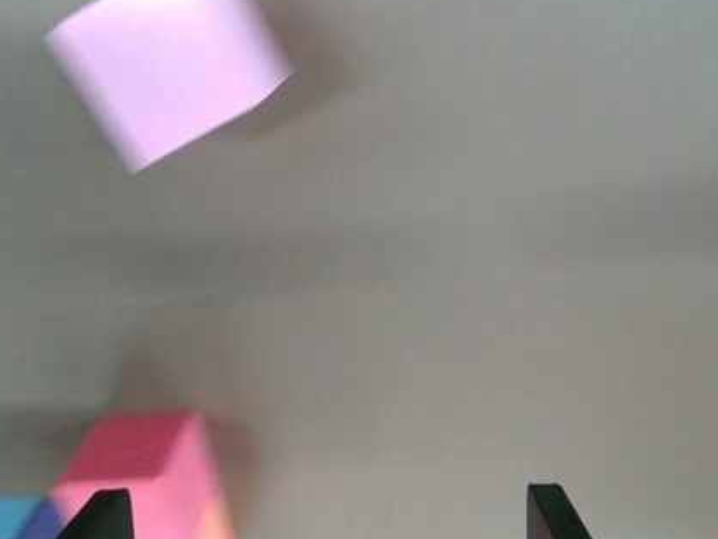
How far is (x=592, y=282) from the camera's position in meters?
0.348

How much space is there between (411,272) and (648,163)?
0.129m

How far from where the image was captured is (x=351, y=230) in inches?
13.65

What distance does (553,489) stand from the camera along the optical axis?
14.3 centimetres

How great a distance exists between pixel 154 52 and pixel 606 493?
353 mm

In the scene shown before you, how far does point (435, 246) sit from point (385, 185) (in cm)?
4.2

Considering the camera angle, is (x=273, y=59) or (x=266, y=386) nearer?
(x=273, y=59)

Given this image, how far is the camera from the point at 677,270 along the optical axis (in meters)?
0.341

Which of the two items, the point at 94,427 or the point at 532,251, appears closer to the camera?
the point at 532,251

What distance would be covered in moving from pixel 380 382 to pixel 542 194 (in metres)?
0.140

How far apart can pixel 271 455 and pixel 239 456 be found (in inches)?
0.81

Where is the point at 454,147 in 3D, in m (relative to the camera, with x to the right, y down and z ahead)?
(0.047, -0.059, 0.324)

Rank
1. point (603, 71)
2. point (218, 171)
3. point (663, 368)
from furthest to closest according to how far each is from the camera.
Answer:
point (663, 368), point (218, 171), point (603, 71)

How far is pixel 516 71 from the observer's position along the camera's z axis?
0.306 meters

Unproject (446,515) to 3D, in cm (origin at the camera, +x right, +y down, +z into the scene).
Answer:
(5.5, 15.6, 42.4)

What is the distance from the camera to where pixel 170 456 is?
36.9 cm

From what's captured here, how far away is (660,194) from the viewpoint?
32.5 centimetres

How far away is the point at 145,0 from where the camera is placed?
0.254 meters

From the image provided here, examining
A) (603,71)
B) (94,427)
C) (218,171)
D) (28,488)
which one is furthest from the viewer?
(28,488)

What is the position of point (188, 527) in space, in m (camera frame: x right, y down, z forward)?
(-0.096, 0.146, 0.383)

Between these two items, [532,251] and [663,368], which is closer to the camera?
[532,251]

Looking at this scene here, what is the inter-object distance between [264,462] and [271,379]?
62 mm

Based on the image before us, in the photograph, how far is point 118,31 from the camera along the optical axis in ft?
0.852
